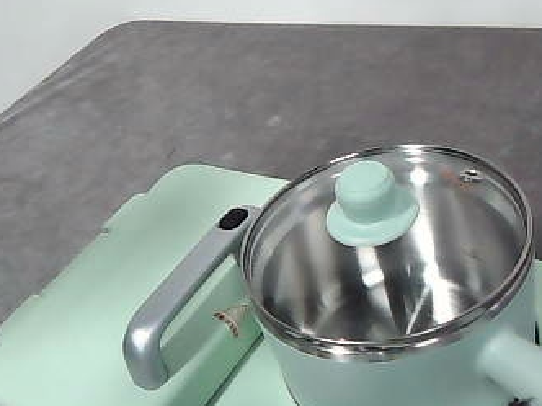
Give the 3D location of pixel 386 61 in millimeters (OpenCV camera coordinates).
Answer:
(127, -157, 840)

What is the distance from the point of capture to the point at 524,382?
13.68 inches

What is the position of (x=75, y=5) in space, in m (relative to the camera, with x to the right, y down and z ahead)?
(-0.313, -0.316, 1.193)

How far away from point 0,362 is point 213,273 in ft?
0.54

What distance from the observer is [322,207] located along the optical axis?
44.5cm

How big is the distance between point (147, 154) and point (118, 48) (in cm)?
31.8

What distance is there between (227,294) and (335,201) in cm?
11.4

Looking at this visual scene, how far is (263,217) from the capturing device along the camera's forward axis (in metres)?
0.44

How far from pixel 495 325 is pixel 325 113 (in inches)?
18.24

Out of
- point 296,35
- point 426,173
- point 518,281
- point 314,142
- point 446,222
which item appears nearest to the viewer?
point 518,281

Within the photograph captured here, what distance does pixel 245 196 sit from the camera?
56.2cm

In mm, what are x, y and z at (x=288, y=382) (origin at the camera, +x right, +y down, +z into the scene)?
(10, 105, 423)

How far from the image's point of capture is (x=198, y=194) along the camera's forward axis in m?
0.58

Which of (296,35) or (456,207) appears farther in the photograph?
(296,35)

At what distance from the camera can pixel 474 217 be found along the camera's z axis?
15.50 inches

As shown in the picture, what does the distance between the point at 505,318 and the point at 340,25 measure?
64.7 centimetres

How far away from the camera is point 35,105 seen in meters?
1.01

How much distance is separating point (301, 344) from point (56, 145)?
62.2 centimetres

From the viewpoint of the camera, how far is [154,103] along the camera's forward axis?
92.1 centimetres

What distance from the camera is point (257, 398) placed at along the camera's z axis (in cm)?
45.4

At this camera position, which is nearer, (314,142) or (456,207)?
(456,207)

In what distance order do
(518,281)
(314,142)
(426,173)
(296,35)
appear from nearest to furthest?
(518,281) < (426,173) < (314,142) < (296,35)

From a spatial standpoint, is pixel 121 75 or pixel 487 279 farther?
pixel 121 75
